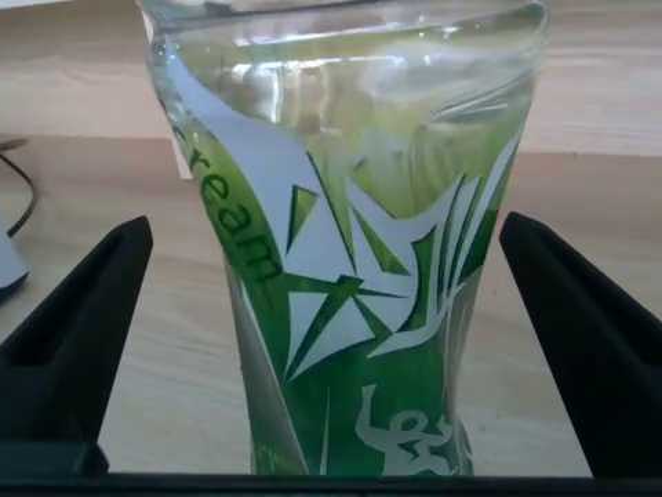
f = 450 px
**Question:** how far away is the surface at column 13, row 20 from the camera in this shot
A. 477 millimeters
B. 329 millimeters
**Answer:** A. 477 millimeters

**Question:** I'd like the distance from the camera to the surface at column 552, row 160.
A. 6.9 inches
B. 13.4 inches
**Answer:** B. 13.4 inches

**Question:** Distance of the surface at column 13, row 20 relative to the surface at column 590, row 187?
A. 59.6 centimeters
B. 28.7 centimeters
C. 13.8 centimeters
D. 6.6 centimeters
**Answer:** A. 59.6 centimeters

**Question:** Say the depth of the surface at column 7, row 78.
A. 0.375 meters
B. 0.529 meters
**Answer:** B. 0.529 meters

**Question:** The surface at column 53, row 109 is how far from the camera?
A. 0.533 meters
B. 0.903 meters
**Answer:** A. 0.533 meters

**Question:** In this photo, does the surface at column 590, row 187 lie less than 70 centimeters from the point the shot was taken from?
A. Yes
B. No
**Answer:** A. Yes

